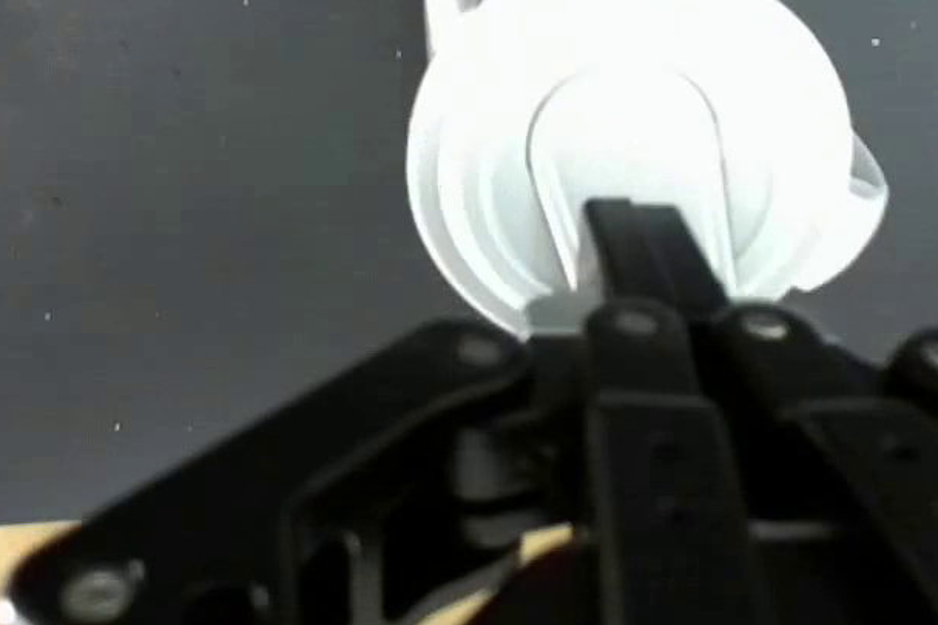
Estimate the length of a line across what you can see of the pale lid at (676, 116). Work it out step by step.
Actual span ~ 8.4 cm
Endpoints: (407, 153), (842, 94)
Span in the image = sqrt((842 - 407)**2 + (153 - 94)**2) = 439 px
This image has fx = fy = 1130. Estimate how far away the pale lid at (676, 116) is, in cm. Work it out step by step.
Distance from the camera = focal length * actual span / span in the image = 1130 * 8.4 / 439 = 21.6 cm
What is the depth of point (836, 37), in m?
0.46
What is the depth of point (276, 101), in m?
0.48
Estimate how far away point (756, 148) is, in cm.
21.8
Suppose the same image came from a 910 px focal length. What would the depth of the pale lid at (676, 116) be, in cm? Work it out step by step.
Distance from the camera = focal length * actual span / span in the image = 910 * 8.4 / 439 = 17.4 cm
